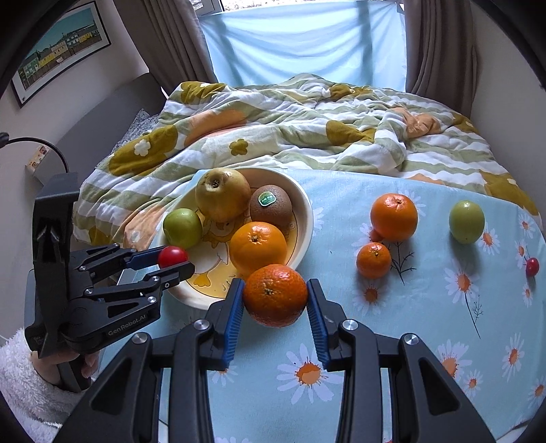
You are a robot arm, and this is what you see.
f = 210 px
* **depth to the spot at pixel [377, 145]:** 46.4 centimeters
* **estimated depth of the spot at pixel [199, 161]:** 67.5 centimeters
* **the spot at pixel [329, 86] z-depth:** 86.4 centimeters
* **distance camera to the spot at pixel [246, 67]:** 112.1 centimeters
